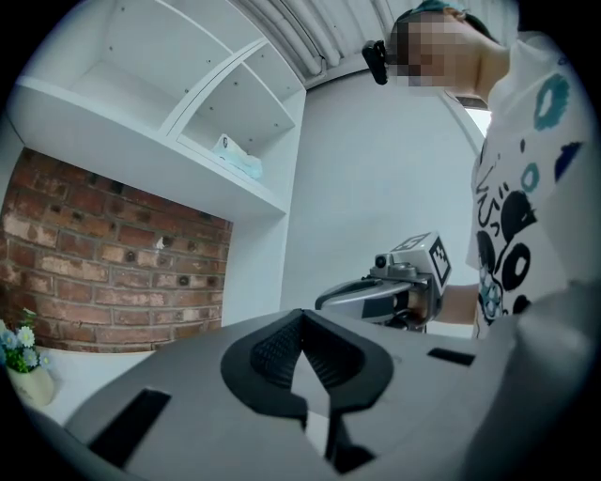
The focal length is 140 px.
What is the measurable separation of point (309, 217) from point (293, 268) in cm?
26.9

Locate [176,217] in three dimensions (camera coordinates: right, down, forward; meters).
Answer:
(-0.395, -0.072, 0.363)

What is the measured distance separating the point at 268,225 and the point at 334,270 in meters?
0.36

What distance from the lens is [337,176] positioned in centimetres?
67.6

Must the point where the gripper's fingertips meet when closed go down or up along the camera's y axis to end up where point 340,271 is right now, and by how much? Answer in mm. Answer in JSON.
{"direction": "down", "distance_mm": 82}

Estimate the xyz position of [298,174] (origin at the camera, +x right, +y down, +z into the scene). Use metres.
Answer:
(-0.013, -0.402, 0.818)

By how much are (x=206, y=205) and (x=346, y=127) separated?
885mm

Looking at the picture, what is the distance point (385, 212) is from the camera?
0.53m

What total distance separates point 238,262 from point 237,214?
0.15 meters

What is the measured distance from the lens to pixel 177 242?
0.37 m

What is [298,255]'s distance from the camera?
27.58 inches

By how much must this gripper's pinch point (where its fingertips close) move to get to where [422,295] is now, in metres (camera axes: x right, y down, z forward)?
(0.130, 0.009, 0.015)

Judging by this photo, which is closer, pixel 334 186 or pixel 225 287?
pixel 225 287

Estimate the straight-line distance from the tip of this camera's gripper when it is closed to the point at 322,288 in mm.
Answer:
526

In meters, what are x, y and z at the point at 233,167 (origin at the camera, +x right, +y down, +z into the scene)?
(-0.119, -0.129, 0.222)

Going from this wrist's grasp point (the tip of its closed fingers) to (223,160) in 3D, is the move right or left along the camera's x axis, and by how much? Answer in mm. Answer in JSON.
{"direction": "left", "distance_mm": 138}

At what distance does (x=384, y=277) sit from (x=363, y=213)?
0.46 meters

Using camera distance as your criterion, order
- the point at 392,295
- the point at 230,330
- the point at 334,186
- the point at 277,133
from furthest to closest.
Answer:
the point at 334,186
the point at 277,133
the point at 392,295
the point at 230,330

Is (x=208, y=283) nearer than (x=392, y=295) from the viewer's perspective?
No

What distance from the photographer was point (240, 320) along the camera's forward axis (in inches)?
15.00

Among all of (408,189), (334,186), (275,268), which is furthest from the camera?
(334,186)

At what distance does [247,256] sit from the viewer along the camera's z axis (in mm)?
410

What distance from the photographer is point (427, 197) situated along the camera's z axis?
44.5 centimetres

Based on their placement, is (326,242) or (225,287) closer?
(225,287)

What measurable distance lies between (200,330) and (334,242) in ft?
2.12

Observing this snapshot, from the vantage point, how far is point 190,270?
1.320 feet

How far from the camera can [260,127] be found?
411 mm
